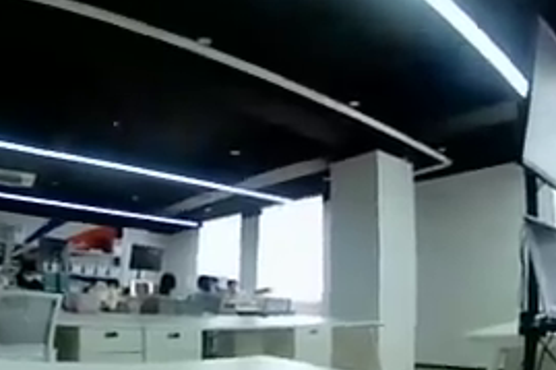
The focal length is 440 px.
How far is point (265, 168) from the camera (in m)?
5.890
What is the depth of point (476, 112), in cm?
429.7
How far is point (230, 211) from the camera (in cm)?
698.9
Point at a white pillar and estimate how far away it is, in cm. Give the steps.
Location: (373, 197)
Opposite edges: (329, 264), (416, 264)
Apparent span = 416 − 329 = 87 px
Real span ≈ 103.4 cm
Depth = focal length × real span / apparent span = 440 × 103.4 / 87 = 522.9 cm
